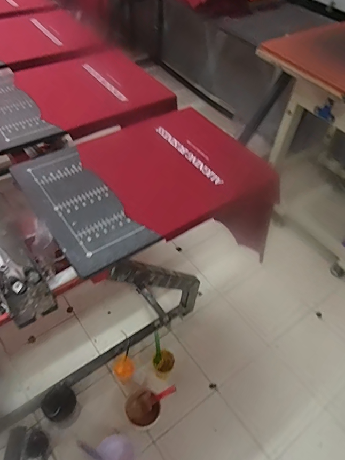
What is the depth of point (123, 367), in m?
1.286
